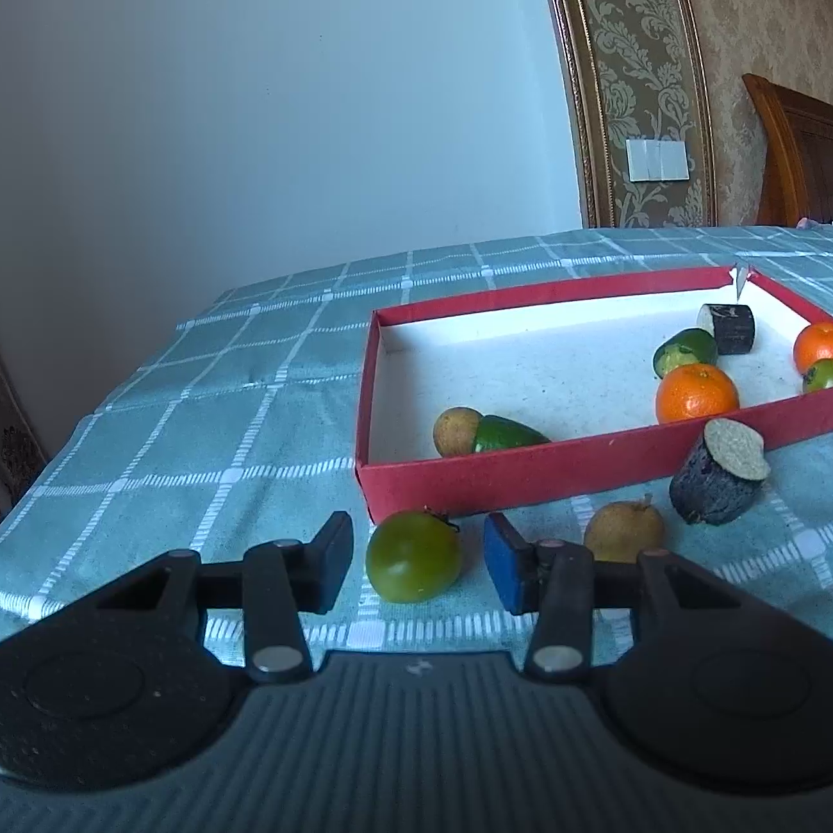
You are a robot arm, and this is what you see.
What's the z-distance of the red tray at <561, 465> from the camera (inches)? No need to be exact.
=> 7 inches
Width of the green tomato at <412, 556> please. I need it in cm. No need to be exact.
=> 3 centimeters
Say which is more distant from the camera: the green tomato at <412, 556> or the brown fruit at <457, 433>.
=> the brown fruit
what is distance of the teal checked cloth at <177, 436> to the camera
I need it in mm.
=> 303 millimeters
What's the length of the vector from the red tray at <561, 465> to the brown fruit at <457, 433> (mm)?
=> 52 millimeters
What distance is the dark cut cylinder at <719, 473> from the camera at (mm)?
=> 153 millimeters
